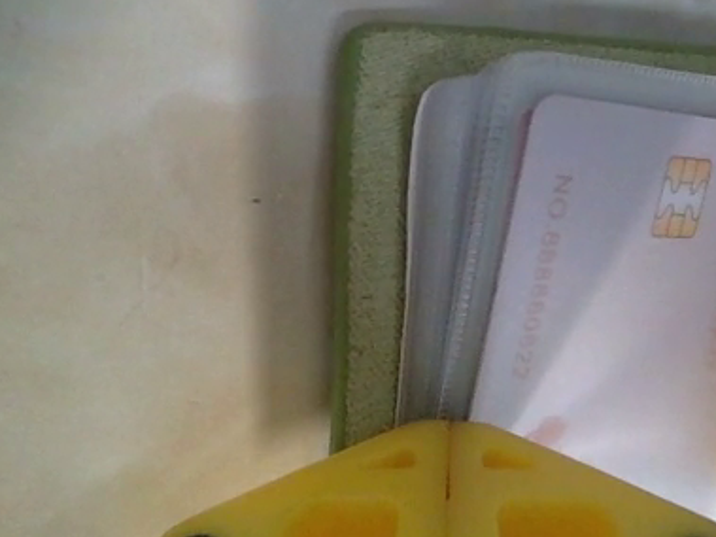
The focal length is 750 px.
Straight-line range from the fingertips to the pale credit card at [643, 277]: 4 centimeters.
